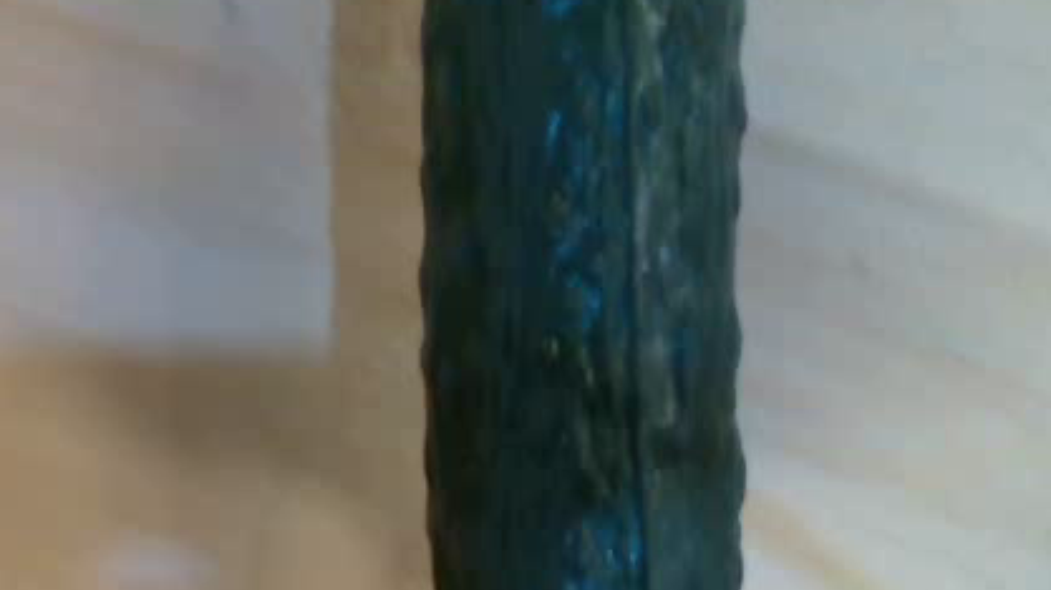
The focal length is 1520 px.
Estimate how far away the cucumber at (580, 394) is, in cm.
15.3
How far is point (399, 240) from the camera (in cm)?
25.3
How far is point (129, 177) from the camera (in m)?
0.256
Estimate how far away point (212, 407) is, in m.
0.251
